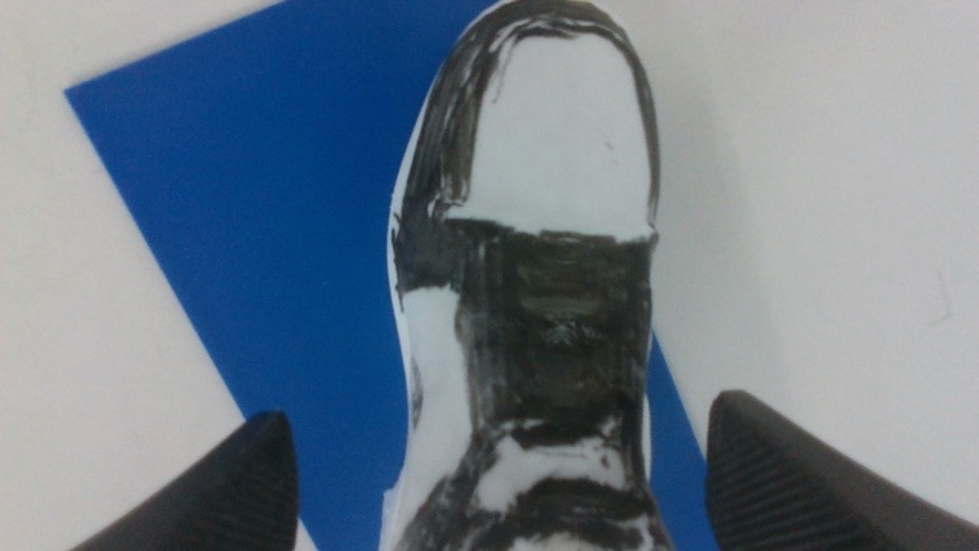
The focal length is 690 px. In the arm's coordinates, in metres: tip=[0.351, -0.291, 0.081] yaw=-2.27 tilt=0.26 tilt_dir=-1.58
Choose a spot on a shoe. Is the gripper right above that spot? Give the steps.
Shoe: pixel (522, 244)
Spot straight below the gripper: (518, 445)
Offset right in the picture ≈ 0.002 m
Offset up in the picture ≈ 0.036 m
Picture right, in the arm's axes = (cos(yaw), sin(yaw)) = (cos(-2.27), sin(-2.27)) = (-0.644, -0.765)
Picture up, in the arm's axes = (-sin(yaw), cos(yaw)) = (0.765, -0.644)
Move = offset right × picture right + offset up × picture up = 0.002 × (-0.644, -0.765) + 0.036 × (0.765, -0.644) = (0.026, -0.025) m
New position = tip + move = (0.351, -0.291) + (0.026, -0.025) = (0.377, -0.316) m
Distance to move = √(0.026² + (-0.025)²) = 0.036 m
Lined up (within 0.02 m)? 0.036 ≥ 0.02, so no
